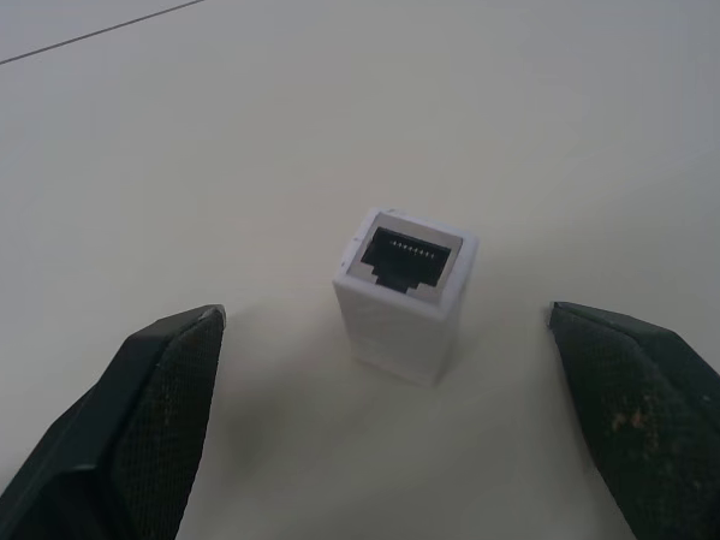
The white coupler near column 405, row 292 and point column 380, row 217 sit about 0.016 m from each other.
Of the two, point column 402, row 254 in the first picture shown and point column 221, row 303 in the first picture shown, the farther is point column 221, row 303 in the first picture shown.
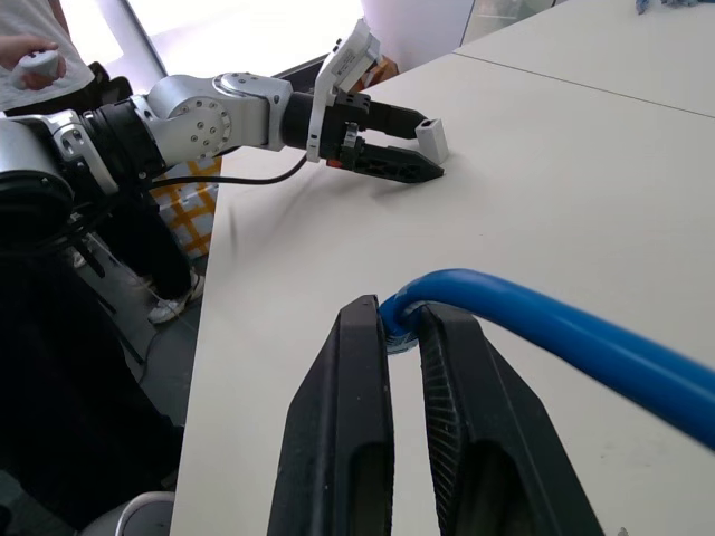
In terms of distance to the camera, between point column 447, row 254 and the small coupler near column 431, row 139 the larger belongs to the small coupler near column 431, row 139.
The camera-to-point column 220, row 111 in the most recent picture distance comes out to 0.355 m.
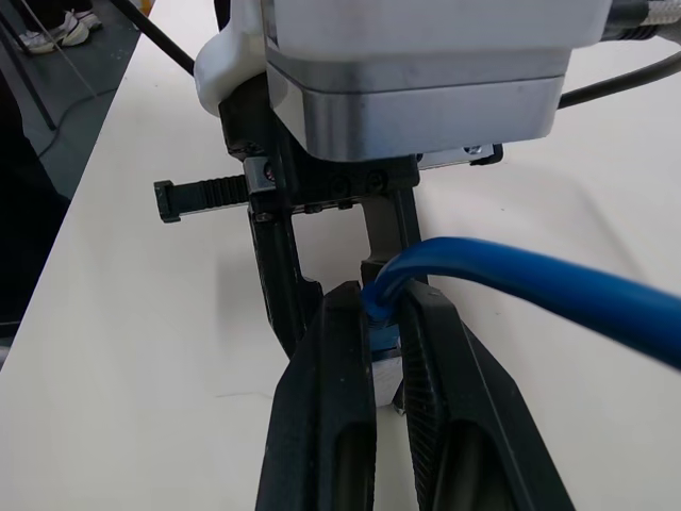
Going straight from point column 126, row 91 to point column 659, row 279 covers 0.299 m.
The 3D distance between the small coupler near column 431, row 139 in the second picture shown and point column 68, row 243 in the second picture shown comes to 0.301 m.
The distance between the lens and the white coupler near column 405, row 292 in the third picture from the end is 0.085 m.
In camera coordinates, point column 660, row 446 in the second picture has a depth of 0.154 m.
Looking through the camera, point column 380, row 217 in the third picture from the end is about 0.092 m away.
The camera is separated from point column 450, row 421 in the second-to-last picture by 0.065 m.
